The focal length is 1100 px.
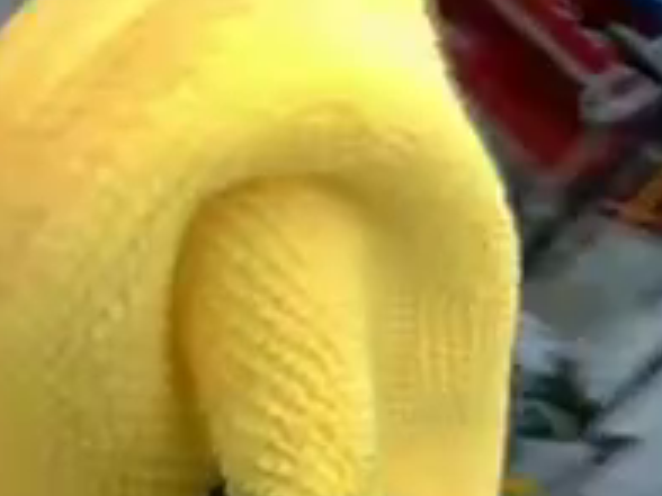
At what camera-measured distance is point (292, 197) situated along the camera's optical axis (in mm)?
93

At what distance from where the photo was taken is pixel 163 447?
0.320 feet

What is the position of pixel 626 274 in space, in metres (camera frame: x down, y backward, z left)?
(0.079, -3.014, -0.768)

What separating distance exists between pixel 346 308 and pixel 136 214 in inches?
0.76

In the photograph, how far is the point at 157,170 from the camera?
9.1 centimetres

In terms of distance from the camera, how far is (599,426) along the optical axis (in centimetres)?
275.5

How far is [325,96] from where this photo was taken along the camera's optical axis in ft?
0.301

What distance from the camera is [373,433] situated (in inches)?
3.68

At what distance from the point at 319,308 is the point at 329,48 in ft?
0.071

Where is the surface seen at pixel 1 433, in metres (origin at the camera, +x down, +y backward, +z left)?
(0.017, -0.097, 0.030)

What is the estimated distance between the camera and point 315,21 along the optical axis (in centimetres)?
9.6

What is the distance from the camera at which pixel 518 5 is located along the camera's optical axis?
3111 mm

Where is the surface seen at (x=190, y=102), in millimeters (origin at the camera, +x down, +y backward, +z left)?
(-12, -92, 12)

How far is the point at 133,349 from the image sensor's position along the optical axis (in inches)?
3.72
